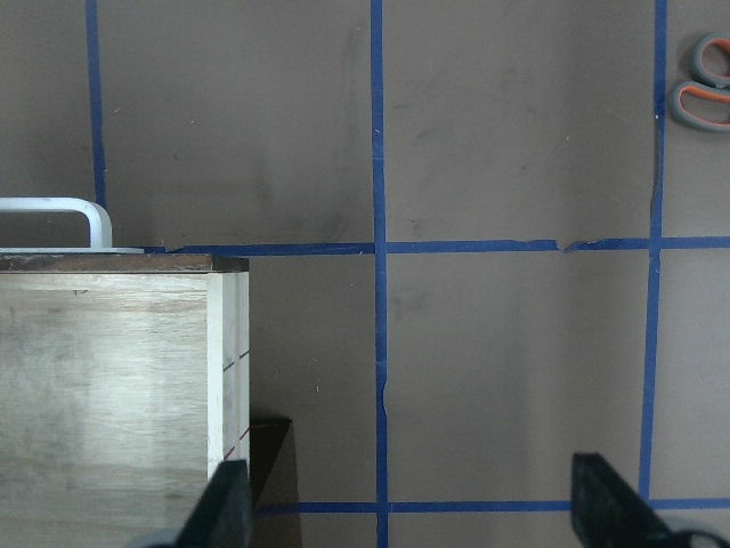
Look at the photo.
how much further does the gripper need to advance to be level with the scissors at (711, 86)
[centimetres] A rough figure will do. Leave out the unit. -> 30
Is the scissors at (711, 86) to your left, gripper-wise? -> No.
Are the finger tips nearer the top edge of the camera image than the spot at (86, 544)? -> Yes.
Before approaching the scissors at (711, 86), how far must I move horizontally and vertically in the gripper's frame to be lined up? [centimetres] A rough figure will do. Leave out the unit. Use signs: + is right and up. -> 27, 18
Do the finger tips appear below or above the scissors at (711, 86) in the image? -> Below.
